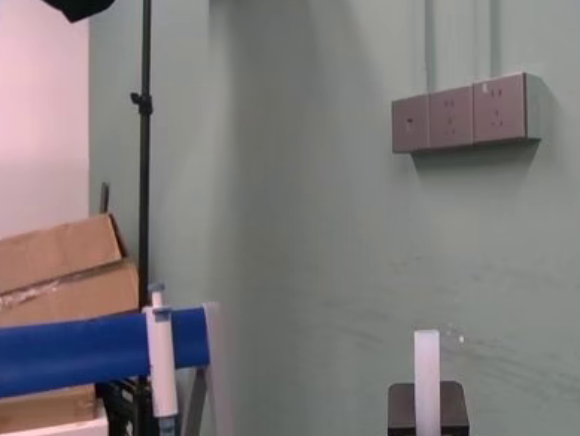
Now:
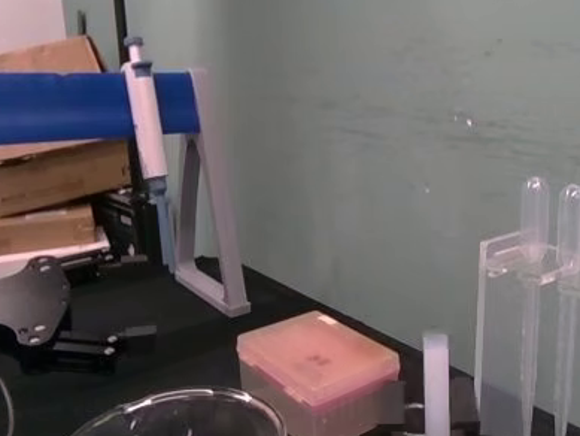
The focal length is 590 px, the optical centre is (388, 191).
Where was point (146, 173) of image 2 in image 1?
[157, 412]
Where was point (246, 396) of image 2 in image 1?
out of view
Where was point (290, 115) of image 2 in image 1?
[294, 309]
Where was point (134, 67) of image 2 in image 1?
[155, 313]
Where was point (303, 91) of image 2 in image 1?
[308, 288]
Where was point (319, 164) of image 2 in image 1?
[321, 360]
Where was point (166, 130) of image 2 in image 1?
[178, 366]
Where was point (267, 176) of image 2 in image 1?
[270, 365]
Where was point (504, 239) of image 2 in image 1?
out of view
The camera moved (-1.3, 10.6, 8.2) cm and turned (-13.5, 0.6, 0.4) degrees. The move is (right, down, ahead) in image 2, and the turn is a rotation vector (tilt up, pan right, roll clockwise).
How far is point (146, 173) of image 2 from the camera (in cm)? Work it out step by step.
Same point in image 1: (157, 412)
Lens distortion: small
Without the rotation = (157, 412) rotated by (13.5, -0.6, -0.4) degrees = (164, 266)
Shift in y = 266 − 173 = 93 px
Pixels from centre = 266 − 191 = 75 px
Depth = (focal length × move down − pixels from centre × move ahead) ÷ shift = (590 × 10.6 − 75 × 8.2) ÷ 93 = (6254 − 615) ÷ 93 = 5639 ÷ 93 = 60.6 cm
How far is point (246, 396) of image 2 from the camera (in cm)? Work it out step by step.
Same point in image 1: out of view, so can't triangulate
Estimated depth ≈ 28.8 cm
